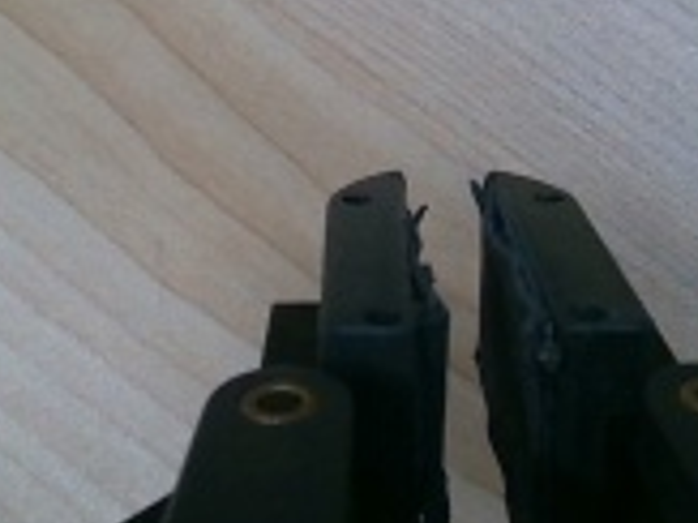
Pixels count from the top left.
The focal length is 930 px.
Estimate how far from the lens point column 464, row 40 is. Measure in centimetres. 13.3
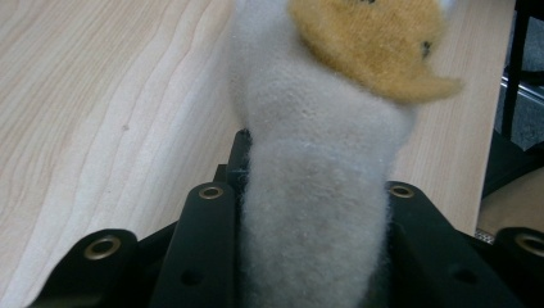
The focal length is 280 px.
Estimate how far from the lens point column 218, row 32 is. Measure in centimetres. 20.5
